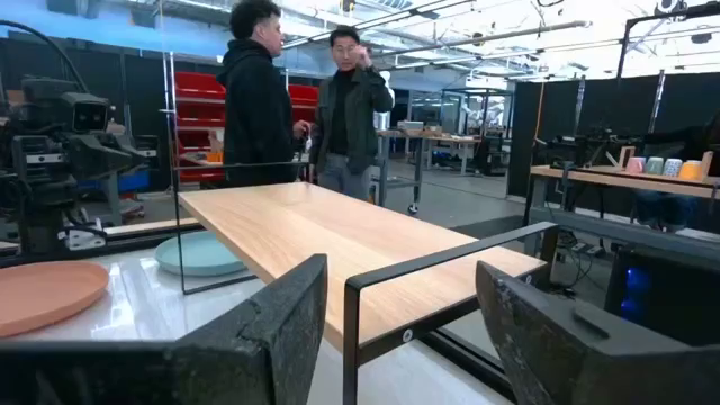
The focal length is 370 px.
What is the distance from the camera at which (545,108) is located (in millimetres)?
3830

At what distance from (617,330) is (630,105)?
3.953 m

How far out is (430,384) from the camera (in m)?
0.370

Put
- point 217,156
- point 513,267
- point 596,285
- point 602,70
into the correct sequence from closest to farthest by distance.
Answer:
1. point 513,267
2. point 596,285
3. point 217,156
4. point 602,70

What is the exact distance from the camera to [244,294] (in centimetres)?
52.1

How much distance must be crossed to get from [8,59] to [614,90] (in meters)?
5.599

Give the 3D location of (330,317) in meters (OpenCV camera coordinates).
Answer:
(-0.018, 0.064, 0.205)

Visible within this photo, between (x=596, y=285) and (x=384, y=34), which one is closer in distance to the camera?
(x=596, y=285)

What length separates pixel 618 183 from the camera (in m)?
1.952

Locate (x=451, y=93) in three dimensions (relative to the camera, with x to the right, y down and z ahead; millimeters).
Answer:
(1314, -1622, 5317)

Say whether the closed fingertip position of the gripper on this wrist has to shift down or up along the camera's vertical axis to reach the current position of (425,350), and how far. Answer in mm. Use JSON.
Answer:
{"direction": "down", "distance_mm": 151}

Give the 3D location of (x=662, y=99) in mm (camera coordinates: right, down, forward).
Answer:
(2476, -869, 2973)

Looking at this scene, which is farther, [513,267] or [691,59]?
[691,59]

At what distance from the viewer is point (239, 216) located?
387mm

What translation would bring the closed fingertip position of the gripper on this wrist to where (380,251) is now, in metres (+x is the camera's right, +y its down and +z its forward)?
(0.005, 0.020, 0.194)

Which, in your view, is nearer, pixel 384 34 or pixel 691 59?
pixel 691 59

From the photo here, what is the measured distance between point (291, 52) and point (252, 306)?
5.538 metres

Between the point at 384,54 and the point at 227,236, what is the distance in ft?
17.349

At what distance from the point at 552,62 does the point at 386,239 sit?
227.16 inches

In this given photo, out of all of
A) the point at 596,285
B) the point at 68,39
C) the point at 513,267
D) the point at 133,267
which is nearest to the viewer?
the point at 513,267

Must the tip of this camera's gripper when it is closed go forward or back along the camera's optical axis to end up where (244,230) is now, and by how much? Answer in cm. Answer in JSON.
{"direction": "forward", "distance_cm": 23.9}

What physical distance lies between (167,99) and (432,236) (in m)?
4.456

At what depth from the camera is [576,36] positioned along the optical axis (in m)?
4.647

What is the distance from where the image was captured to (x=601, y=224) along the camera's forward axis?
6.788 feet

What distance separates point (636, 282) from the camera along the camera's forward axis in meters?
1.839

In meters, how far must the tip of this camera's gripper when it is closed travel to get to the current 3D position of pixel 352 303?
0.079

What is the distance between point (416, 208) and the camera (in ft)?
13.781
